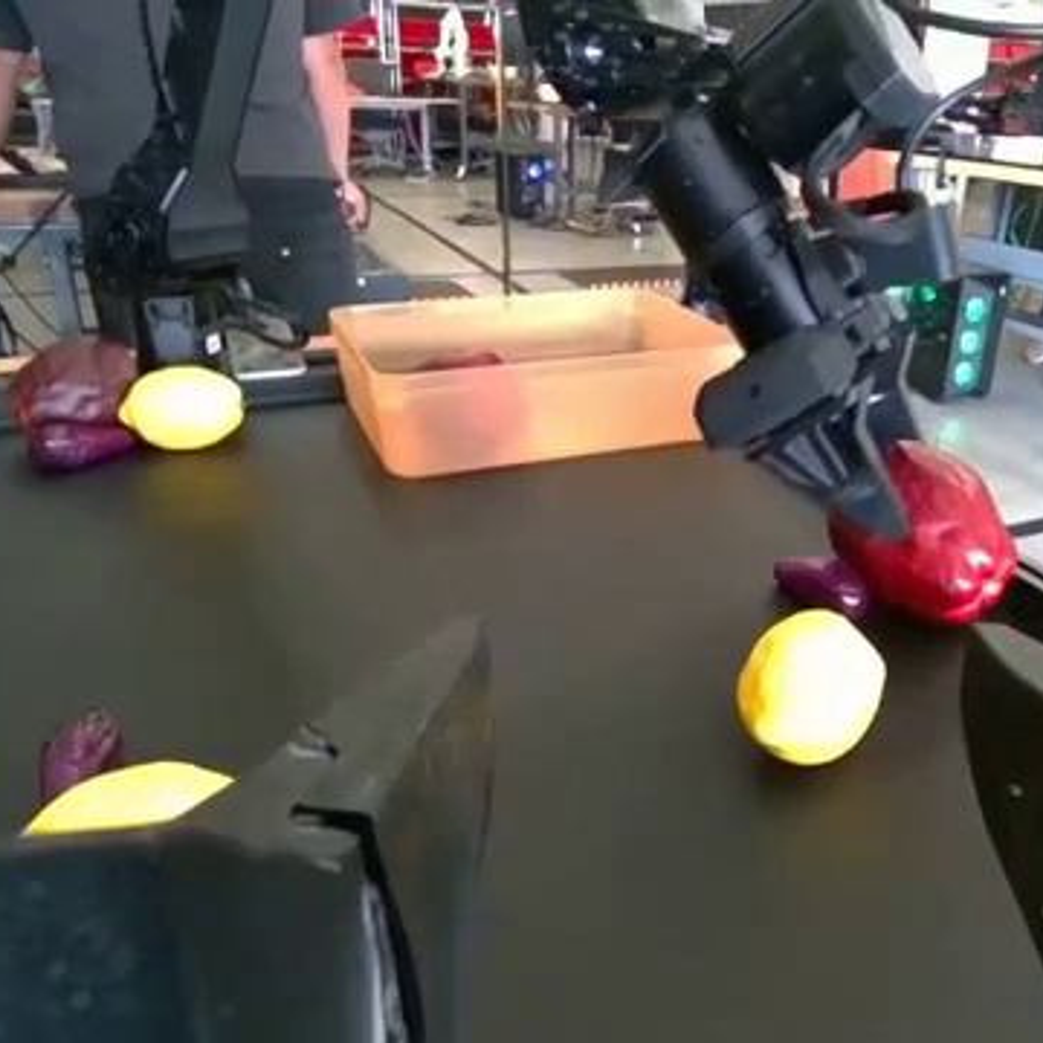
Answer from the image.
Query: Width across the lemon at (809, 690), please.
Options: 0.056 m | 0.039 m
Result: 0.056 m
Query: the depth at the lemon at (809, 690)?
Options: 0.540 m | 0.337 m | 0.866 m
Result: 0.337 m
